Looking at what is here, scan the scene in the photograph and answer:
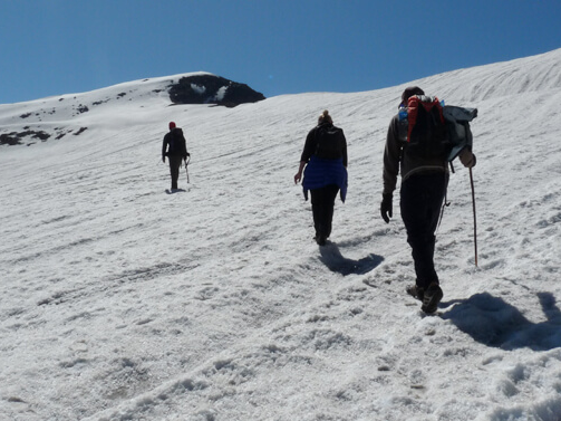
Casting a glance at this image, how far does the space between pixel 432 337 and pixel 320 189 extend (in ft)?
9.89

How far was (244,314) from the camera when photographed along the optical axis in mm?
4295

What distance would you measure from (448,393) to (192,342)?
1903 millimetres

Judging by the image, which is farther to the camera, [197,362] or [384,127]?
[384,127]

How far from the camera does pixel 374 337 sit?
3.66 metres

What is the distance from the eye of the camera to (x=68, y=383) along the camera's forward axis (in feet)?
11.1

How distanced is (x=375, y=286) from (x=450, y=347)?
1.39 metres

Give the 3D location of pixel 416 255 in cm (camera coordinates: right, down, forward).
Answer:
(113, 37, 405)

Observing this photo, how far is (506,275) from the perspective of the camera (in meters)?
4.54

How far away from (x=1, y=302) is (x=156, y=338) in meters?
2.50

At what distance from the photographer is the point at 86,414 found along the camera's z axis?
306cm

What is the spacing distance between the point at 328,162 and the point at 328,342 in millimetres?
2987

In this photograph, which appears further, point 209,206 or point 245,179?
point 245,179

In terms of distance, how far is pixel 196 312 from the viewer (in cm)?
432

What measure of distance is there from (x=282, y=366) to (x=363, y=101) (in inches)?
952

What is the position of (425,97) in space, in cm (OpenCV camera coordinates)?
(115, -89, 387)

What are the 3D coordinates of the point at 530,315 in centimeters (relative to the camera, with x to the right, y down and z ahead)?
(191, 80, 367)

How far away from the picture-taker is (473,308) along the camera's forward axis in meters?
3.88

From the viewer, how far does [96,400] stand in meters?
3.18

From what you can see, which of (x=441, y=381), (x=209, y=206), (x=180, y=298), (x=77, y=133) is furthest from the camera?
(x=77, y=133)

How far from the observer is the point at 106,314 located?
4.57 meters

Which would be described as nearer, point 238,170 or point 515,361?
point 515,361

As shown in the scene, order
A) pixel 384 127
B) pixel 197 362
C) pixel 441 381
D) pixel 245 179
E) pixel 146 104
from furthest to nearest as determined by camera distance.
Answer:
pixel 146 104
pixel 384 127
pixel 245 179
pixel 197 362
pixel 441 381
